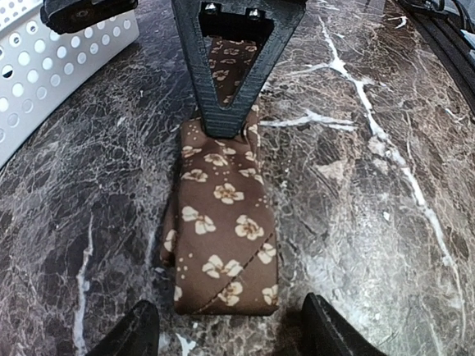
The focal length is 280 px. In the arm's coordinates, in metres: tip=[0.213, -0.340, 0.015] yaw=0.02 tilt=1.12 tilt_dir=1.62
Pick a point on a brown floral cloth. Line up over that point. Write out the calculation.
Brown floral cloth: pixel (219, 244)
Spot straight below the gripper: (231, 312)
Gap right in the picture ≈ -0.002 m
Gap up in the picture ≈ 0.019 m
Picture right, in the arm's axes = (cos(yaw), sin(yaw)) = (cos(0.02), sin(0.02)) = (1.000, 0.020)
Picture up, in the arm's axes = (-sin(yaw), cos(yaw)) = (-0.020, 1.000)
Move = gap right × picture right + gap up × picture up = -0.002 × (1.000, 0.020) + 0.019 × (-0.020, 1.000) = (-0.002, 0.019) m
Target = tip + move = (0.213, -0.340) + (-0.002, 0.019) = (0.211, -0.321) m
Length of the move = √((-0.002)² + 0.019²) = 0.019 m
Lined up before moving (within 0.02 m)? 0.019 < 0.02, so yes
